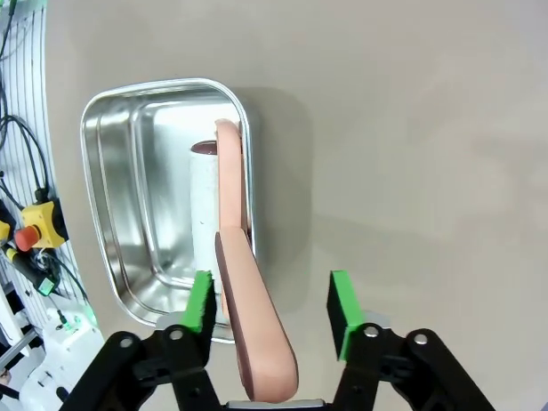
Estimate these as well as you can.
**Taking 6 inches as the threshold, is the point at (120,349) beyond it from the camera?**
no

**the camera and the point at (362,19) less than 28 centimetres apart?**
yes

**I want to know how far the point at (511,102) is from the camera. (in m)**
roughly 0.174 metres

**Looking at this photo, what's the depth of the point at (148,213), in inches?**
roughly 10.6 inches

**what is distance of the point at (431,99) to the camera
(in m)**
roughly 0.191 metres

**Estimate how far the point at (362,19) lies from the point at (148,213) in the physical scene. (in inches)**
roughly 9.0 inches

